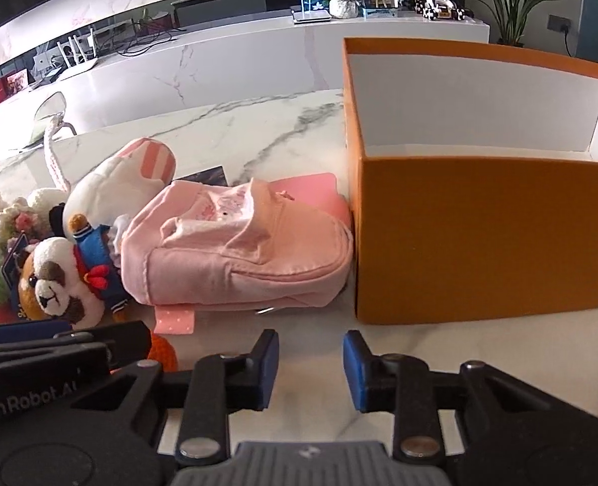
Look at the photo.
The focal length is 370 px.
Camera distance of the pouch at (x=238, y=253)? 17.6 cm
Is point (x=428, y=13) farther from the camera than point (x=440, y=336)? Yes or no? yes
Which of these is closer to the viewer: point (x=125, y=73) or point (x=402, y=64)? point (x=402, y=64)
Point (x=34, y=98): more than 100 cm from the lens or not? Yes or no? yes
